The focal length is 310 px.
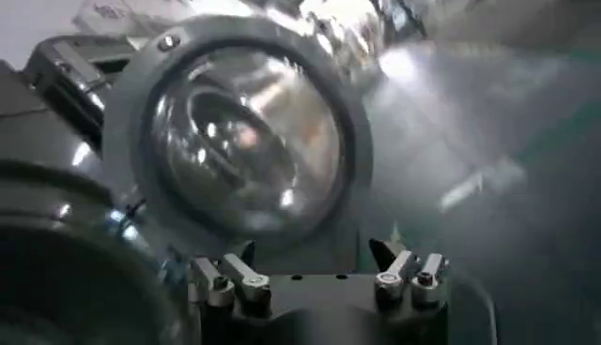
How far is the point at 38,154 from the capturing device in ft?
1.733

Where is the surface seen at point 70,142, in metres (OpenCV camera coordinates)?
(-0.446, -0.065, 0.595)

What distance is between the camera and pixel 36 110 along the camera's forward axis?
0.588 meters

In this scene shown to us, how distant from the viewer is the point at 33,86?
0.678 meters

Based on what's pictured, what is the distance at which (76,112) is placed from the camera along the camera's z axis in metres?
0.698

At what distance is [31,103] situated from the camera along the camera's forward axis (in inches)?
23.27

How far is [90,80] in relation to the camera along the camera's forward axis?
2.379ft

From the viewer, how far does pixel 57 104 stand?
686 mm

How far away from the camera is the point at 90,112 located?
0.700 metres

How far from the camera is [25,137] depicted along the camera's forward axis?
1.746 ft
